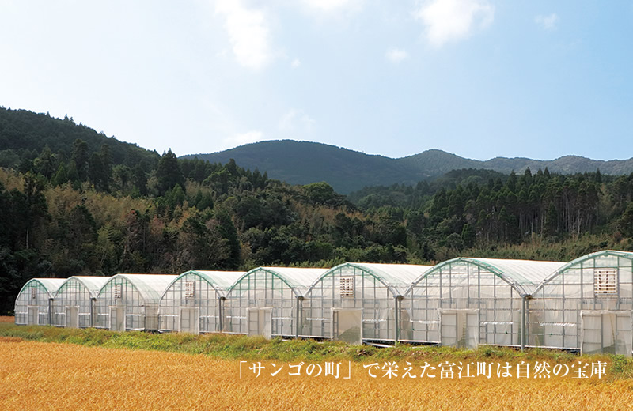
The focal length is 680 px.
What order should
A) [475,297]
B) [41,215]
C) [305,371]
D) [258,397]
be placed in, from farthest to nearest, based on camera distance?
1. [41,215]
2. [475,297]
3. [305,371]
4. [258,397]

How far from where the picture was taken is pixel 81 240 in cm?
6481

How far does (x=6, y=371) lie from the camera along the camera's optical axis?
2311cm

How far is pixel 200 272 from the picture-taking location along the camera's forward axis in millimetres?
36031

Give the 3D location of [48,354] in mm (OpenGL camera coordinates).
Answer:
(-11075, -6167, -28219)

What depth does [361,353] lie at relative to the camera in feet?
82.6

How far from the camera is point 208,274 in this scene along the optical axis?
3638 centimetres

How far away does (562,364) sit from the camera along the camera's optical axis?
20.7m

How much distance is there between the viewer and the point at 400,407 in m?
14.6

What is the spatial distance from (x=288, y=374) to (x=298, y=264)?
51.0 m

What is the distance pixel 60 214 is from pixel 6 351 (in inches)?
1573

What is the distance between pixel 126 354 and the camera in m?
27.8

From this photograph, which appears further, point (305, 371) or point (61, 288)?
point (61, 288)

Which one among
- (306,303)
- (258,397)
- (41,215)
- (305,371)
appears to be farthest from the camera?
(41,215)

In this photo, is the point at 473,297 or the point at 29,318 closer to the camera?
the point at 473,297

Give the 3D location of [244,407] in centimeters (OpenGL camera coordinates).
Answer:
(-159, -449, -1514)

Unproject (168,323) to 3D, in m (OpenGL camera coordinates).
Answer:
(-8.00, -6.38, -36.78)

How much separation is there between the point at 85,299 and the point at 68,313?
6.79 ft

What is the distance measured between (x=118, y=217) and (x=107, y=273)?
11.0 meters

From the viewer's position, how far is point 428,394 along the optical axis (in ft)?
52.5

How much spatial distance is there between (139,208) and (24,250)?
22.1 m

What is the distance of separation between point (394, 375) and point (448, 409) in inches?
211
